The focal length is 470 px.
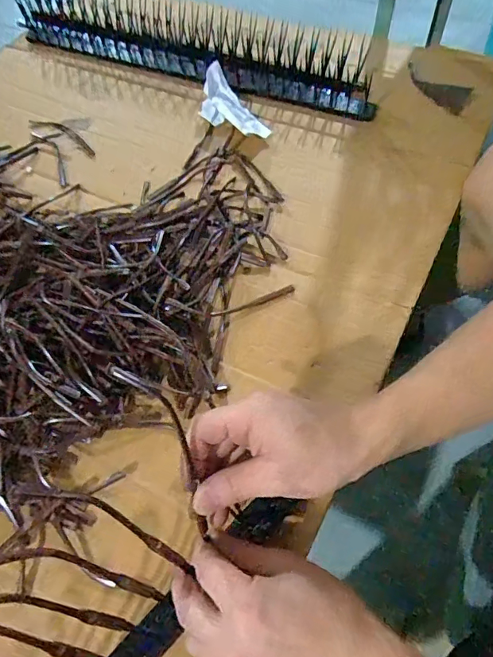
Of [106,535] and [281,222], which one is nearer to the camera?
[106,535]

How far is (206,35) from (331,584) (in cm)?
75.3

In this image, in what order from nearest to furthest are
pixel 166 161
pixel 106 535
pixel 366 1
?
pixel 106 535 < pixel 166 161 < pixel 366 1

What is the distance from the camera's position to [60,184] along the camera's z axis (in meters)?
0.598

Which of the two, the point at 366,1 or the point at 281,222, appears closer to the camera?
the point at 281,222

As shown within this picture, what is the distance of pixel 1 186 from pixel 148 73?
299 mm

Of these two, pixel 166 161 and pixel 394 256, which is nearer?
pixel 394 256

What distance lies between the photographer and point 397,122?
647mm

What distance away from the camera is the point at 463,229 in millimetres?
533

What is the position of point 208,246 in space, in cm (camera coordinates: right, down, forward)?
(-4.1, -9.0, 51.4)

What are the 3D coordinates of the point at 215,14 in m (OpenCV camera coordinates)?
(-0.046, -0.463, 0.691)

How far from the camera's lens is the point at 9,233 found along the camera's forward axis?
0.517m

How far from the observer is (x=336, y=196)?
22.99 inches

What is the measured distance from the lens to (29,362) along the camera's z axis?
41.6 centimetres

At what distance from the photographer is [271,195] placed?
56.8 cm

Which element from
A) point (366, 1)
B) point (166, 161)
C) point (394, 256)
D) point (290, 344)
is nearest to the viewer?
point (290, 344)

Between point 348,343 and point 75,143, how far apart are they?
0.466m

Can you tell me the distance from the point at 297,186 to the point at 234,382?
0.280 m

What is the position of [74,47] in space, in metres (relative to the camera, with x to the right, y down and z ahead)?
(-0.289, -0.473, 0.787)

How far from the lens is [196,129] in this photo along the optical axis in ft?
2.181

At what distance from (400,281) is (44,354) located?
36.5cm

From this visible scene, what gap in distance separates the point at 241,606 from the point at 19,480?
229 mm

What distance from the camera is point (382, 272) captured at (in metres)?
0.516
